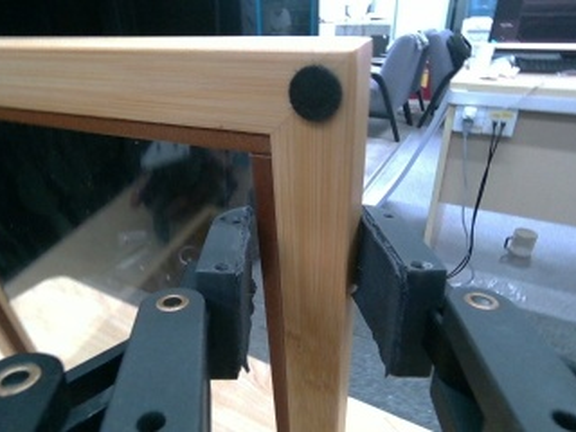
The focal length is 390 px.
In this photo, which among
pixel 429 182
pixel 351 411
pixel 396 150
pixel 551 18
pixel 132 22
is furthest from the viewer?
pixel 396 150

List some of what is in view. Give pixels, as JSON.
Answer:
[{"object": "lid", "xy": [312, 224]}]

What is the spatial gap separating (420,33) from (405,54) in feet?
0.545

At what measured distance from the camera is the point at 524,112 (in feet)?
3.783

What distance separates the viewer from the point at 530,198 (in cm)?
126.6

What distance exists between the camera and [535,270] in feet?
5.237

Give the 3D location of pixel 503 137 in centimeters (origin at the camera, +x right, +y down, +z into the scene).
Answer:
(65.0, -23.7, 120.5)

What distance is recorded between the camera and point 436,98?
3185 millimetres

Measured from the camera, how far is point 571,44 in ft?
4.277

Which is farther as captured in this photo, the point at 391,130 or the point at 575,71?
the point at 391,130

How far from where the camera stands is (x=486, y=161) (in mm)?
1255

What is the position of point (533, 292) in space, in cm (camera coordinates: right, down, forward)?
(91.2, 28.5, 148.3)

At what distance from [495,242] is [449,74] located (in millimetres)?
1560

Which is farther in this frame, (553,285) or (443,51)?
(443,51)

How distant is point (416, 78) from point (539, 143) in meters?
1.950

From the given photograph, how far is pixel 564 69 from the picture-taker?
125.5 cm

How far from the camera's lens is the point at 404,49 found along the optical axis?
2.779 metres

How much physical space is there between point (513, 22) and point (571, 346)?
1.070 m
